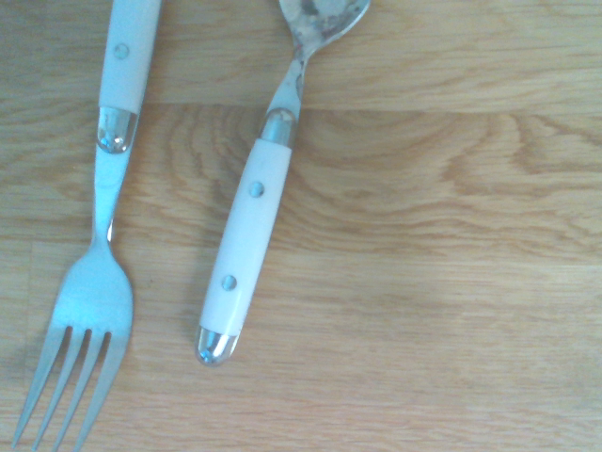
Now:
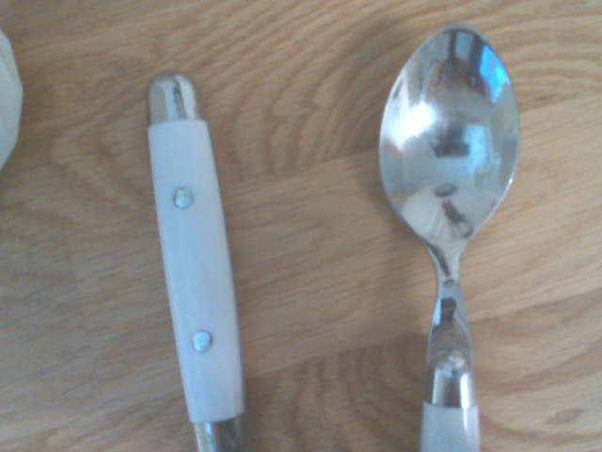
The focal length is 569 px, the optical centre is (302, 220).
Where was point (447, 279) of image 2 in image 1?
[299, 61]
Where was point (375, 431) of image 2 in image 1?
[223, 164]
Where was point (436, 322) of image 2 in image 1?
[281, 87]
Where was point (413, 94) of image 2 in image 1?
out of view
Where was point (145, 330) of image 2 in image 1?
[83, 49]
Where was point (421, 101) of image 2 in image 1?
out of view
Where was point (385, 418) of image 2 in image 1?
[232, 158]
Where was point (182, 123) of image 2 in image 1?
out of view
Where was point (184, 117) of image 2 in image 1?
out of view
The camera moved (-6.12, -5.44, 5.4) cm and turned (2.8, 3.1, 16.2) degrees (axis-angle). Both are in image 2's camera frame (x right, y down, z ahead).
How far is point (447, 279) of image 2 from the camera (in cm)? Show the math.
In image 1: (299, 61)
Lens distortion: small
Without the rotation = (299, 61) rotated by (-2.8, -3.1, -16.2) degrees = (229, 101)
Parallax in x = 229 - 447 = -218 px
Pixels from centre = 229 - 302 = -73 px
Depth = (focal length × move right - pixels from centre × move ahead) / parallax = (569 × (-6.12) - (-73) × 5.4) / (-218) = (-3482.28 - (-394.2)) / (-218) = -3088.08 / (-218) = 14.2 cm
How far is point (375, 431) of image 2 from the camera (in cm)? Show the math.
In image 1: (223, 164)
Lens distortion: small
Without the rotation = (223, 164) rotated by (-2.8, -3.1, -16.2) degrees = (183, 220)
Parallax in y = 220 - 431 = -211 px
Pixels from centre = 220 - 220 = 0 px
Depth = (focal length × move down - pixels from centre × move ahead) / parallax = (569 × (-5.44) - 0 × 5.4) / (-211) = (-3095.36 - 0) / (-211) = -3095.36 / (-211) = 14.7 cm
